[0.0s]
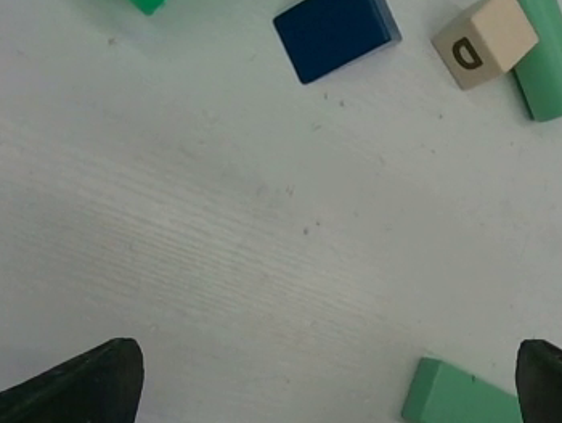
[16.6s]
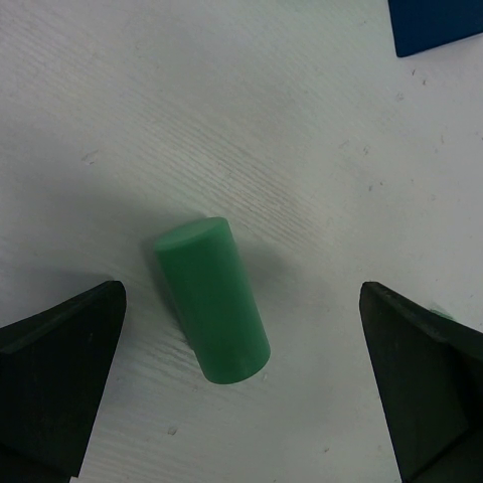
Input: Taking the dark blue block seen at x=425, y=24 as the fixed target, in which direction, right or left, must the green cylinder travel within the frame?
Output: right
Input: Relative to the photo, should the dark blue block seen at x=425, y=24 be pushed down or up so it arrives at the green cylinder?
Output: down
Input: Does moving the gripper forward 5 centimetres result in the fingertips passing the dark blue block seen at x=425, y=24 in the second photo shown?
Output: no
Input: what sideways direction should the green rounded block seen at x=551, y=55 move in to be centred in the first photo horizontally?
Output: left
